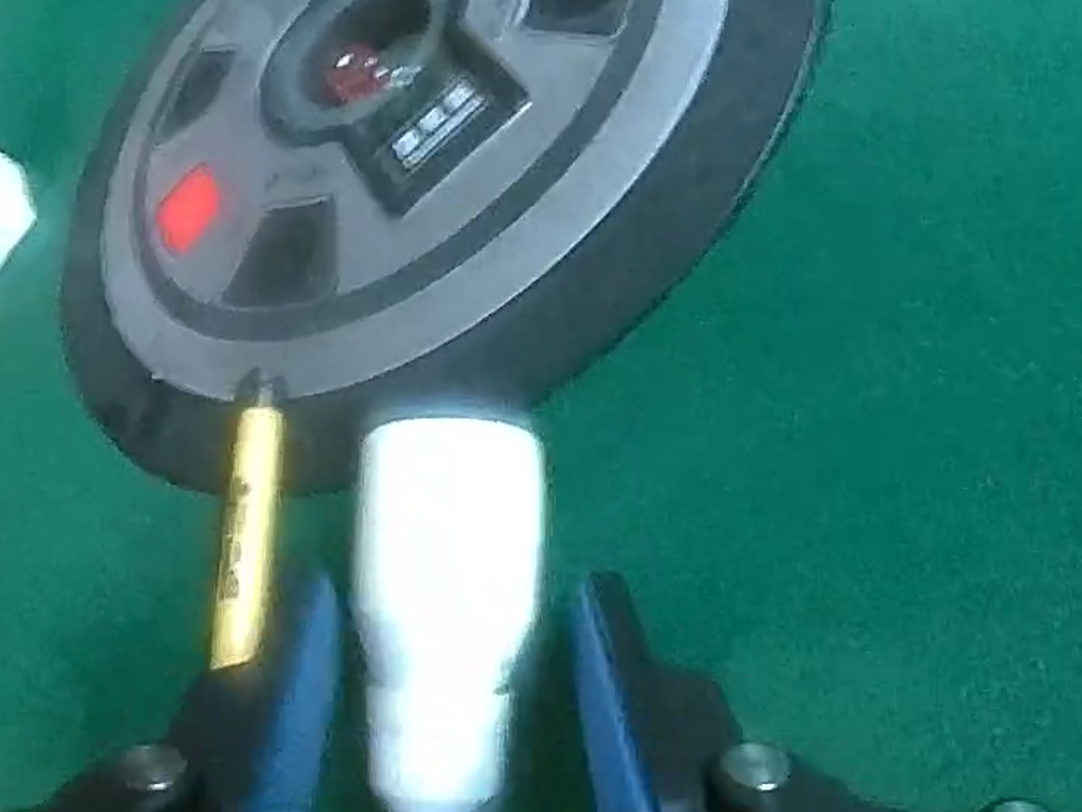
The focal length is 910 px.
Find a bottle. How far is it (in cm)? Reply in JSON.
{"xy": [448, 612], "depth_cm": 11.5}
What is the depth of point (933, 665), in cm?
10.4
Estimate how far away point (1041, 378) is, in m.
0.11
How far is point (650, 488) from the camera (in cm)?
13.8
